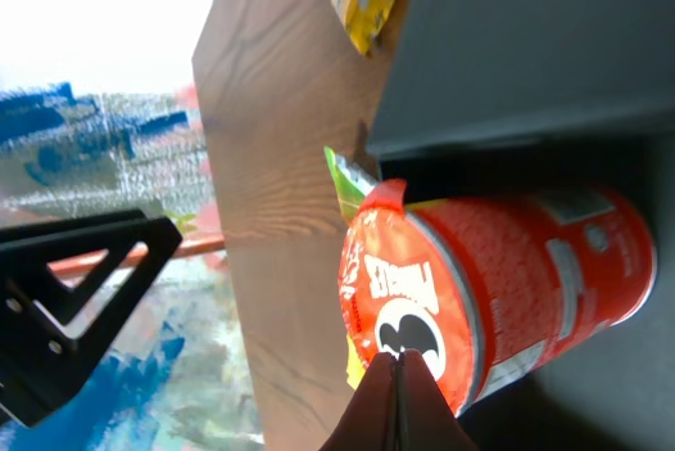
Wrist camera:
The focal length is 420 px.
**Question:** What does the can near (x=485, y=282) measure lengthwise?
**Answer:** 11.9 cm

**Question:** Find the distance between the can near (x=485, y=282) and the camera.
**Answer:** 11.1 cm

**Question:** Hey, how wide's the can near (x=485, y=282)?
**Answer:** 5.9 cm

**Question:** Depth to the lid near (x=402, y=288), please.
**Answer:** 12.8 cm

